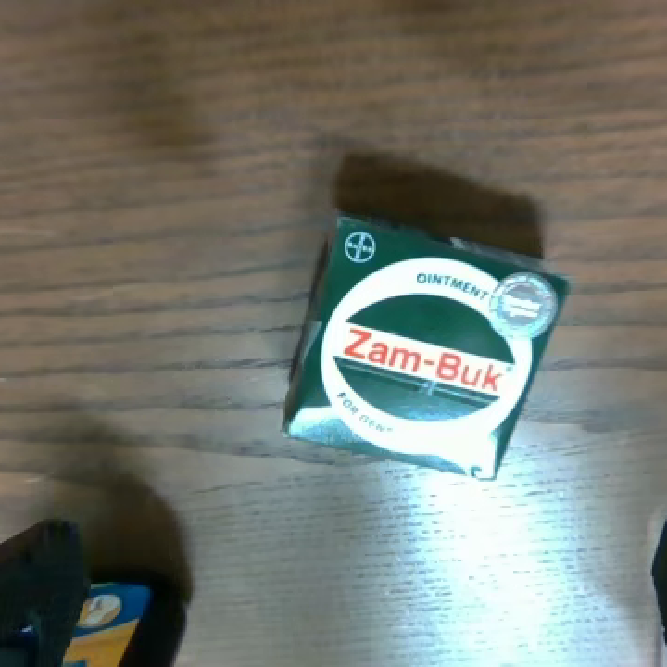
How far sideways must you move the gripper to be aligned with the box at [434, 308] in inches?
Answer: 0.8 inches to the right
how far forward must the claw go to be level with the box
[inches]
Answer: about 2.7 inches
How big a vertical shift, in the gripper frame, aims the gripper at the box in inches?
Answer: 0.4 inches up
